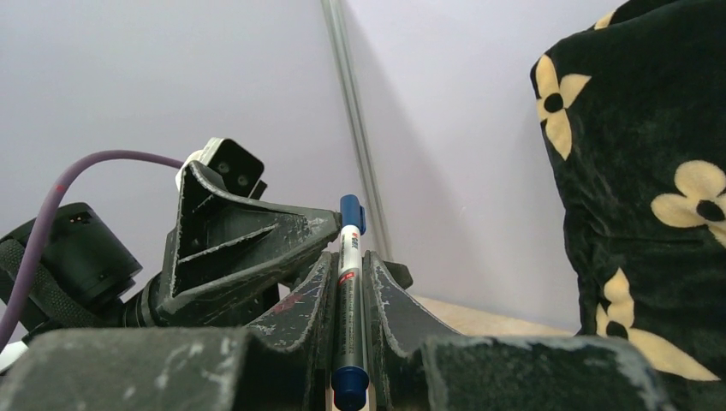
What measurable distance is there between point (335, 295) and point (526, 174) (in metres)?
0.688

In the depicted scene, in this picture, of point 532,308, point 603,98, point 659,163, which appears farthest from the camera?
point 532,308

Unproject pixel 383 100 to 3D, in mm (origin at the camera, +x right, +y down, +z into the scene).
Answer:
(49, -264, 910)

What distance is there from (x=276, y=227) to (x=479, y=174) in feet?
2.274

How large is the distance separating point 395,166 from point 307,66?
0.322 meters

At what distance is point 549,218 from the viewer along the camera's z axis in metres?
0.720

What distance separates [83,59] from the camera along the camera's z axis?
0.580 m

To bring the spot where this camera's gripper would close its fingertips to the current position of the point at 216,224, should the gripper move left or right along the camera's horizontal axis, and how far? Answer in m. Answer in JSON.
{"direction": "left", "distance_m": 0.075}

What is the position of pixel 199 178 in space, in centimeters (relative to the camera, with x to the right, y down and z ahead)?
(-9.2, -1.6, 20.6)

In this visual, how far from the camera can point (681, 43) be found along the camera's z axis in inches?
15.53

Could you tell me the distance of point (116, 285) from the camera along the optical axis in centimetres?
23.6

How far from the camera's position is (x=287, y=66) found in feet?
2.742

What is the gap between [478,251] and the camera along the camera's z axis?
85.3 centimetres

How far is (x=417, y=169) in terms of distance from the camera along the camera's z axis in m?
0.902

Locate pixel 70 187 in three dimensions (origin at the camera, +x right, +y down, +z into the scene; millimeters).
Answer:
(-459, -31, 574)

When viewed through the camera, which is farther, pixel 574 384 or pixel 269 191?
pixel 269 191

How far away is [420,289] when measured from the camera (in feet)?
3.335

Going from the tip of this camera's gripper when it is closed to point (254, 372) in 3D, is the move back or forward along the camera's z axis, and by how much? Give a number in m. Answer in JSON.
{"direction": "back", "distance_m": 0.108}

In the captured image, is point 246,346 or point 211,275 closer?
point 246,346

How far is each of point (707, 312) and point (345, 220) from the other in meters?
0.415

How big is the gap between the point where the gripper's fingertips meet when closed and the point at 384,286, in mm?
45

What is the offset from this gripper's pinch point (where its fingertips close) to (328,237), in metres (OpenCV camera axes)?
(-0.010, -0.008, 0.002)

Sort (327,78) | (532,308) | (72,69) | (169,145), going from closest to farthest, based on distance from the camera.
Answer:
(72,69) → (169,145) → (532,308) → (327,78)

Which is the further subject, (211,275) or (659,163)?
(659,163)

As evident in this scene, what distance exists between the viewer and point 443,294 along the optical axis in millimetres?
961

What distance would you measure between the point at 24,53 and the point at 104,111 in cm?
11.7

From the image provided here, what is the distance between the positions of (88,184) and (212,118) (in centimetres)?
24.1
